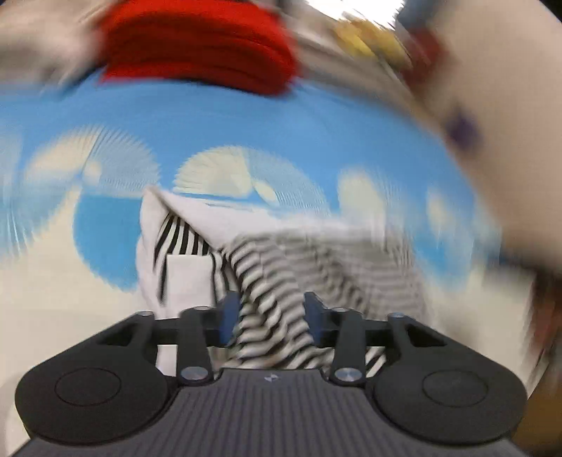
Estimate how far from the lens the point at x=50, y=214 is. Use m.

Maybe 0.274m.

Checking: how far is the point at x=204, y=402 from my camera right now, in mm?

About 49mm from the camera.

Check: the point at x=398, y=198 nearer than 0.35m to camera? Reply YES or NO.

NO

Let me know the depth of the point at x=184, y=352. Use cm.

Somewhere near 6.9cm.

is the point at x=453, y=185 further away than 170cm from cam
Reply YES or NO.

NO

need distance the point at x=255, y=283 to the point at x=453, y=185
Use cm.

roughly 90.3cm

